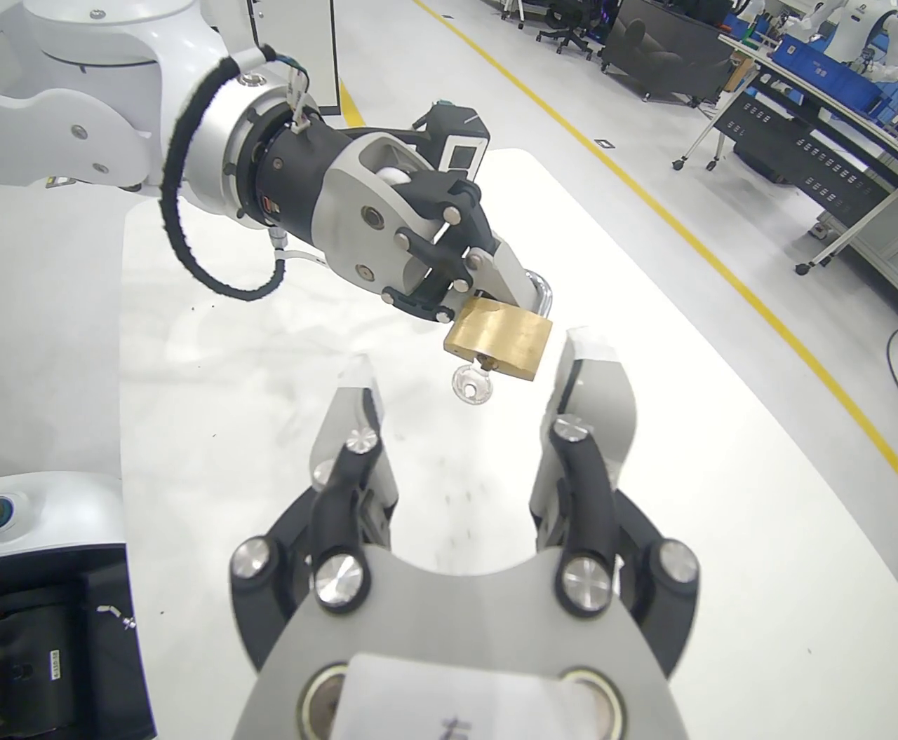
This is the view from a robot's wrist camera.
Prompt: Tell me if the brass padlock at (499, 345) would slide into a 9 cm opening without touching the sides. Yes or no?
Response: Yes.

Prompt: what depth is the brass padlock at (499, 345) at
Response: 165 mm.

